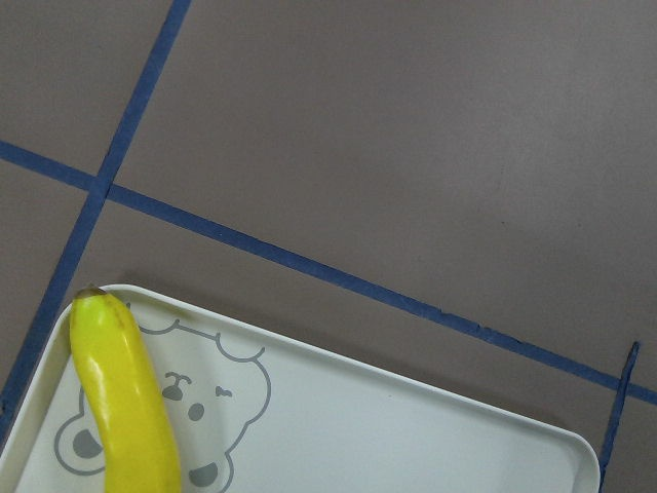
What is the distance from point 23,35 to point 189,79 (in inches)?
3.71

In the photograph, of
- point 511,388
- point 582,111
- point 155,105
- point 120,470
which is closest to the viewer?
point 120,470

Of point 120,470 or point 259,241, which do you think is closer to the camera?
point 120,470

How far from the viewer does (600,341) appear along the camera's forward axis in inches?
14.38

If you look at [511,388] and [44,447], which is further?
[511,388]

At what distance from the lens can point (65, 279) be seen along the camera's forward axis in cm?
27.3

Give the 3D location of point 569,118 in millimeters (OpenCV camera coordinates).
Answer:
(185, -101, 367)

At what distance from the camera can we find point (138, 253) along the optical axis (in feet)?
0.929

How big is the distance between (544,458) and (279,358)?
0.210 metres

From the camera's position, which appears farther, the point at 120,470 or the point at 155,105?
the point at 155,105

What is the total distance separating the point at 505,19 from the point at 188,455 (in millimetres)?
373

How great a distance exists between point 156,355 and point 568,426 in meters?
0.297

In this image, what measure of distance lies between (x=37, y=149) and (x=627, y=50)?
43.7 cm

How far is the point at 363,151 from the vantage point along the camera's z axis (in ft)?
1.060

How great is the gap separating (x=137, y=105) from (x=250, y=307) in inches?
5.53

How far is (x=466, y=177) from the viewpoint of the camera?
0.342 meters

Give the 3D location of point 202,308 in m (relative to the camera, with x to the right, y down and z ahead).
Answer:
(-0.074, 0.035, 0.281)

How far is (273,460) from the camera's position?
0.296 metres

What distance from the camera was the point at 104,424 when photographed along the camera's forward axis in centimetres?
24.7

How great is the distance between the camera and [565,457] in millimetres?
350

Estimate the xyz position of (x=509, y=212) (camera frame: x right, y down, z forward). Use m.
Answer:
(0.132, -0.027, 0.350)

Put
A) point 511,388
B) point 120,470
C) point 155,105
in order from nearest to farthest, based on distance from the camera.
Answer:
point 120,470 < point 155,105 < point 511,388

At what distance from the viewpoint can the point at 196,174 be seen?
294 millimetres
